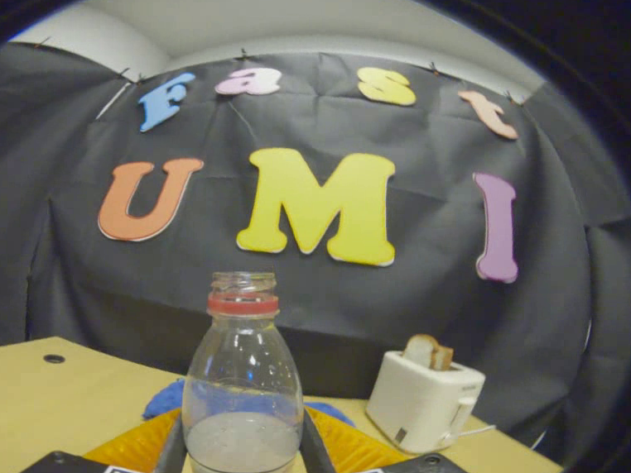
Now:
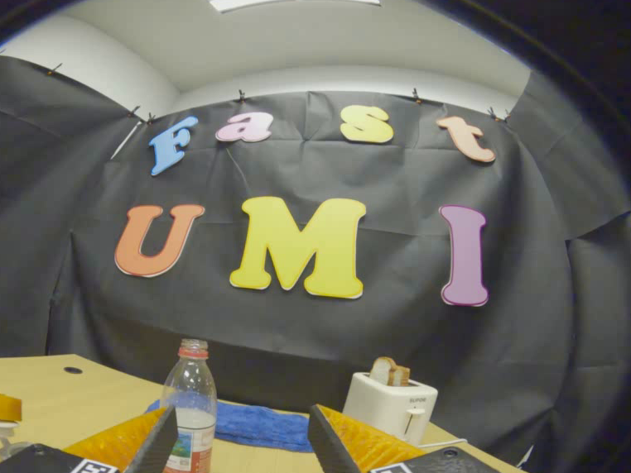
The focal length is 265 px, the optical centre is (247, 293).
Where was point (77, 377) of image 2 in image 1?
[59, 367]
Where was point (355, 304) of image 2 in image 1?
[385, 273]
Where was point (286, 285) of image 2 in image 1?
[305, 248]
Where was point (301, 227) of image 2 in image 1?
[321, 182]
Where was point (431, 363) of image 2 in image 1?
[461, 343]
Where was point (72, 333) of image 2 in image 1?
[53, 312]
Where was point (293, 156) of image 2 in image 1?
[307, 110]
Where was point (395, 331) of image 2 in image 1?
[428, 305]
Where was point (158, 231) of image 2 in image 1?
[149, 188]
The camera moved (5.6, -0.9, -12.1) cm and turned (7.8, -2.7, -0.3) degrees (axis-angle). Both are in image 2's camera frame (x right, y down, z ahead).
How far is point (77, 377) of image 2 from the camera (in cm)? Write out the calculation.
In image 1: (59, 367)
Lens distortion: too large to triangulate
Estimated depth ≈ 58.5 cm
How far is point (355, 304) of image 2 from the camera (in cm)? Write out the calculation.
In image 1: (385, 273)
Lens distortion: too large to triangulate
Estimated depth ≈ 63.4 cm
